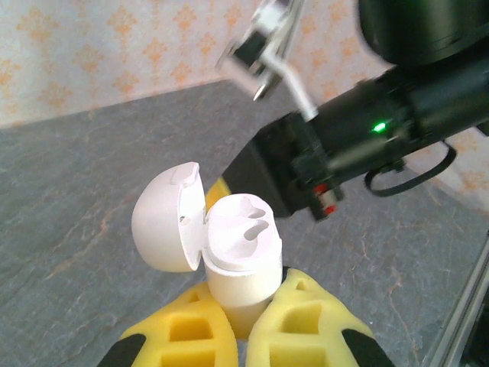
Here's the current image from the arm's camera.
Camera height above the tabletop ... 38.9 cm
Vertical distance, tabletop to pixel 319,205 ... 26.4 cm
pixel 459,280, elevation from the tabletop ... 0.0 cm
